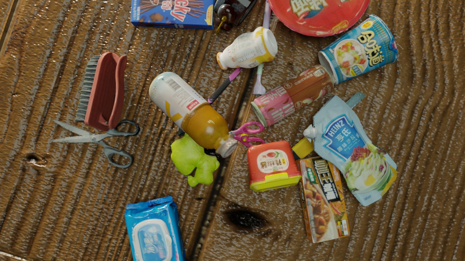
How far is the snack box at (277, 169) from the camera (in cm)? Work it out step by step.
Endpoints: (249, 182), (301, 173)
True size ~ 9.5 cm
Size in pixels = sqrt((301 - 249)**2 + (182 - 173)**2) = 53 px
Focal length ~ 330 px
Distance from the camera = focal length * true size / size in pixels = 330 * 9.5 / 53 = 59.2 cm
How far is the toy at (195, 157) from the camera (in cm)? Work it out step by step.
Endpoints: (177, 139), (211, 183)
True size ~ 10.4 cm
Size in pixels = sqrt((211 - 177)**2 + (183 - 139)**2) = 56 px
Distance from the camera = focal length * true size / size in pixels = 330 * 10.4 / 56 = 61.3 cm
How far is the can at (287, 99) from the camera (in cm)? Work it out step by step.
Endpoints: (256, 116), (329, 75)
True size ~ 15.5 cm
Size in pixels = sqrt((329 - 256)**2 + (116 - 75)**2) = 84 px
Distance from the camera = focal length * true size / size in pixels = 330 * 15.5 / 84 = 60.9 cm
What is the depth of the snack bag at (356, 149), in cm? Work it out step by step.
Endpoints: (323, 106), (391, 184)
True size ~ 19.0 cm
Size in pixels = sqrt((391 - 323)**2 + (184 - 106)**2) = 103 px
Distance from the camera = focal length * true size / size in pixels = 330 * 19.0 / 103 = 60.9 cm
